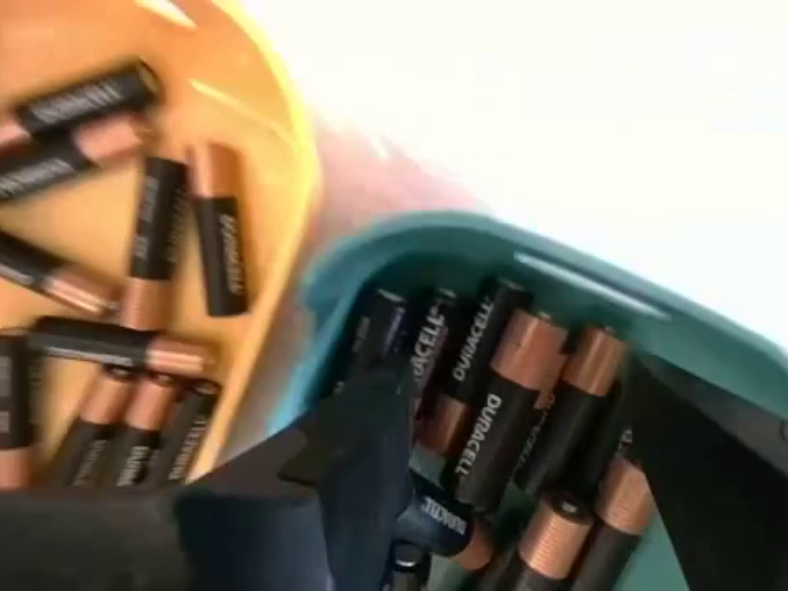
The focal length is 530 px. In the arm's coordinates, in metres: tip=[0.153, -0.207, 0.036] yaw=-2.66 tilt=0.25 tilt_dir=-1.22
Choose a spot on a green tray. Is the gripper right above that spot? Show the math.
Green tray: pixel (508, 394)
Going straight down, the gripper lands at: (514, 364)
Offset right in the image ≈ -0.001 m
Offset up in the image ≈ -0.007 m
Image right, in the arm's axes = (cos(yaw), sin(yaw)) = (cos(-2.66), sin(-2.66)) = (-0.886, -0.463)
Image up, in the arm's axes = (-sin(yaw), cos(yaw)) = (0.463, -0.886)
Move = offset right * image right + offset up * image up = -0.001 * (-0.886, -0.463) + (-0.007) * (0.463, -0.886) = (-0.002, 0.007) m
New position = tip + move = (0.153, -0.207) + (-0.002, 0.007) = (0.151, -0.200) m
Distance to move = sqrt((-0.002)^2 + 0.007^2) = 0.007 m
Lined up (within 0.02 m)? 0.007 < 0.02, so yes
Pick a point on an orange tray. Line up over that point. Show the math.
Orange tray: pixel (94, 229)
Going straight down, the gripper lands at: (514, 364)
Offset right in the image ≈ -0.105 m
Offset up in the image ≈ 0.031 m
Image right, in the arm's axes = (cos(yaw), sin(yaw)) = (cos(-2.66), sin(-2.66)) = (-0.886, -0.463)
Image up, in the arm's axes = (-sin(yaw), cos(yaw)) = (0.463, -0.886)
Move = offset right * image right + offset up * image up = -0.105 * (-0.886, -0.463) + 0.031 * (0.463, -0.886) = (0.107, 0.021) m
New position = tip + move = (0.153, -0.207) + (0.107, 0.021) = (0.260, -0.186) m
Distance to move = sqrt(0.107^2 + 0.021^2) = 0.109 m
Already lined up (within 0.02 m)? 0.109 >= 0.02, so no
